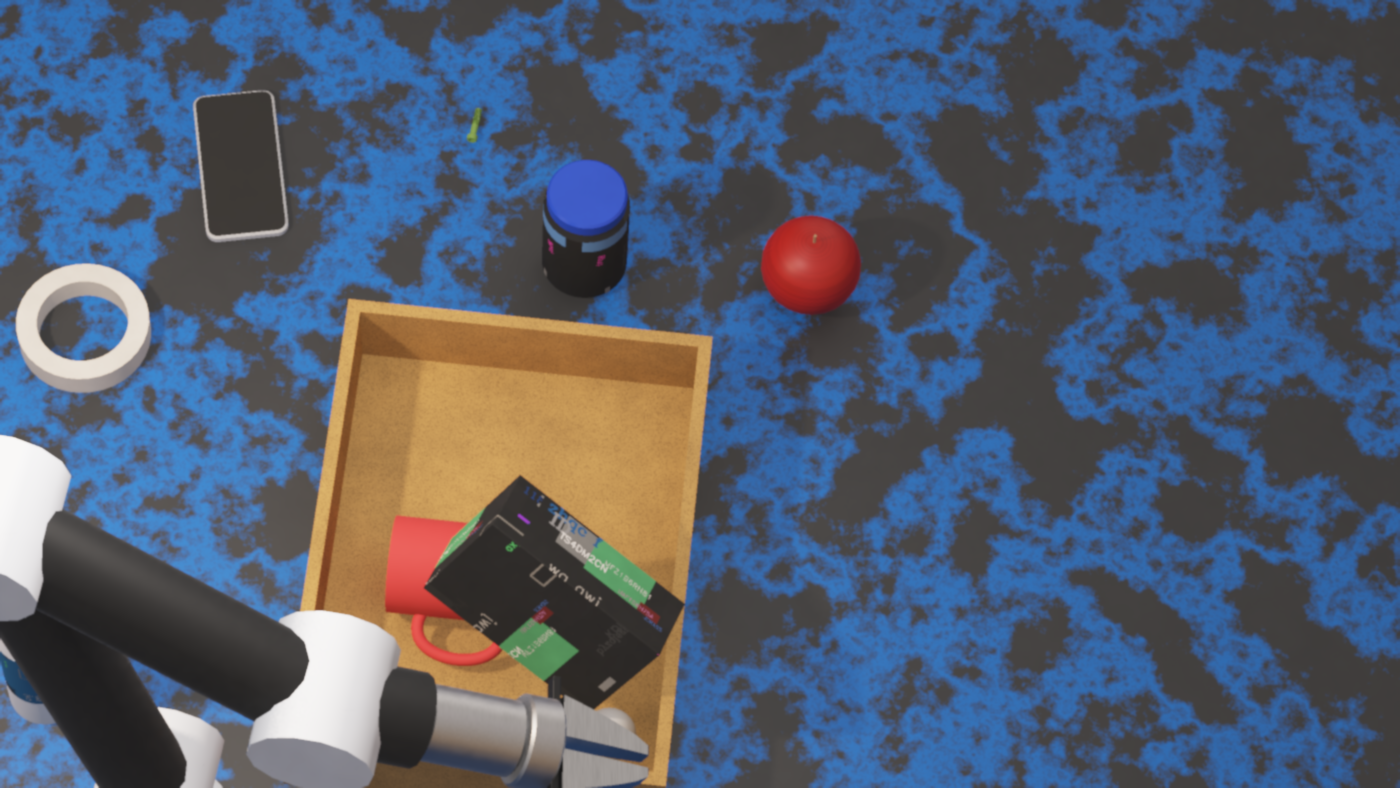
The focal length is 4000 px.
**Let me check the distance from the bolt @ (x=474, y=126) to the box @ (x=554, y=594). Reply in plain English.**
About 0.54 m.

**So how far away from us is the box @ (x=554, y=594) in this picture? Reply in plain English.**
It's roughly 3.07 m from the lens.

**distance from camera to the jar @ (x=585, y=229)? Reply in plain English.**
Close to 3.28 m.

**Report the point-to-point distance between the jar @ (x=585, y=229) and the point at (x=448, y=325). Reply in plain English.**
0.14 m

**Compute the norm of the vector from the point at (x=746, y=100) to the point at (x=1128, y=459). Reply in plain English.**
Approximately 0.47 m.

